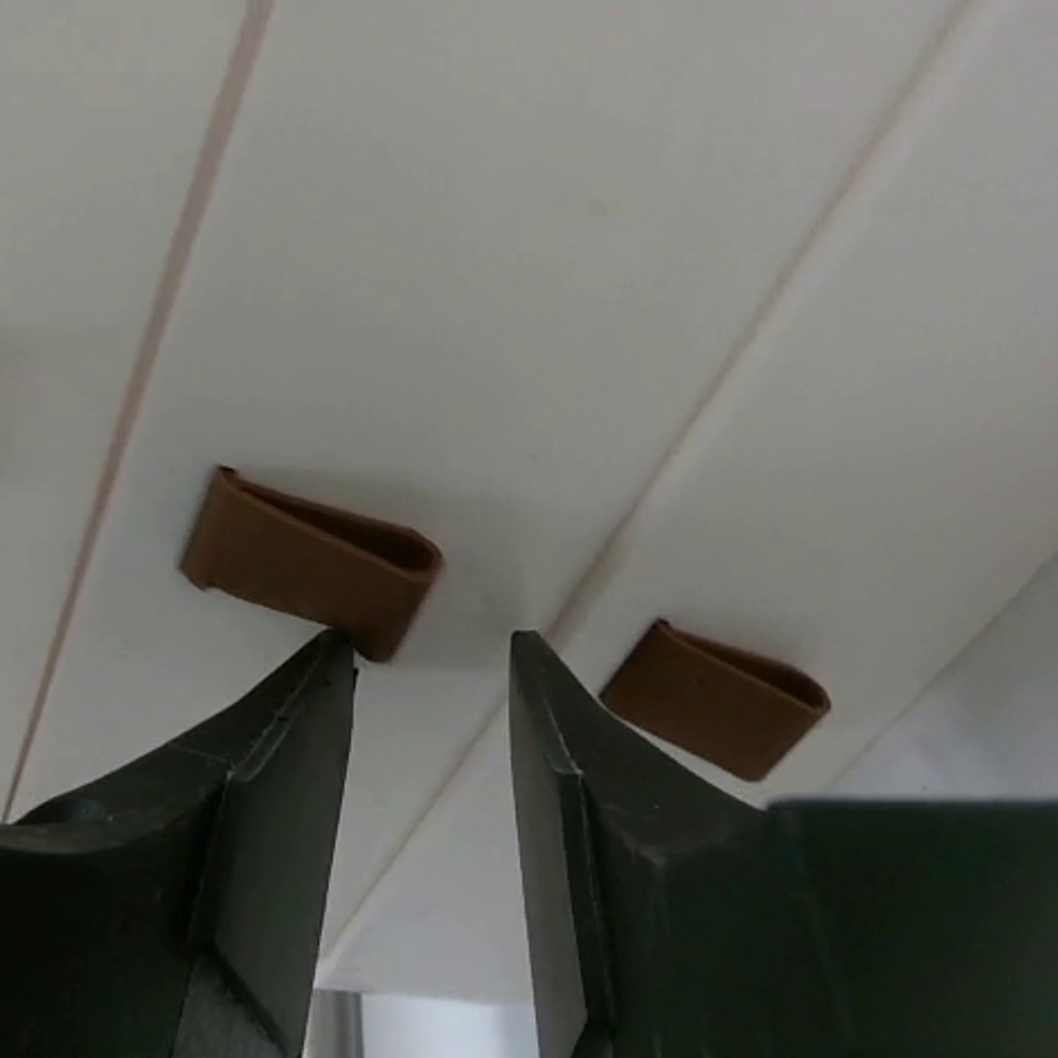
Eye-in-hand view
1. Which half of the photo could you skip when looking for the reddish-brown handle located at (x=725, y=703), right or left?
Left
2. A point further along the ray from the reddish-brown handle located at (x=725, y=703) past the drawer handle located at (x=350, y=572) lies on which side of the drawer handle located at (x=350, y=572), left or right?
Left
